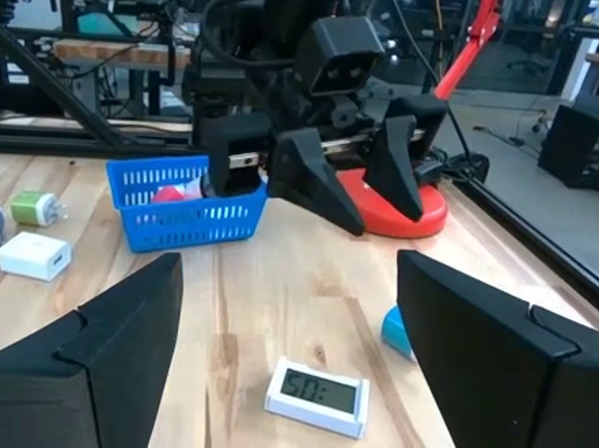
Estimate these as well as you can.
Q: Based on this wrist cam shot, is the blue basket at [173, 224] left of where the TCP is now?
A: yes
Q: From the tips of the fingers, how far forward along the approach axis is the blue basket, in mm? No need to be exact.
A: 286 millimetres
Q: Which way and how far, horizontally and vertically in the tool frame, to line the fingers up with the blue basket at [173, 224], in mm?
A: left: 90 millimetres, down: 113 millimetres
